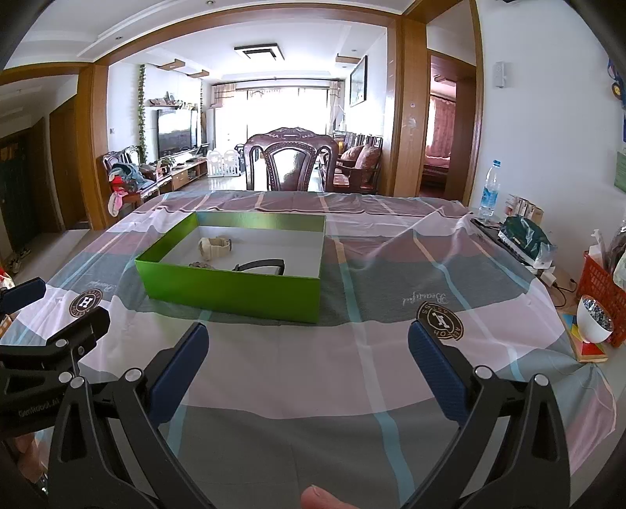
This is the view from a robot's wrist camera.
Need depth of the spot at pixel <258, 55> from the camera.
approx. 320.8 cm
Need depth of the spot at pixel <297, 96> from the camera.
approx. 468.8 cm
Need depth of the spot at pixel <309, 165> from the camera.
approx. 107.9 cm
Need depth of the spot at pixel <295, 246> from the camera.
approx. 47.9 cm
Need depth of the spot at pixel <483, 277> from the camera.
approx. 40.2 cm
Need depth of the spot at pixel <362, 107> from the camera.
approx. 334.4 cm
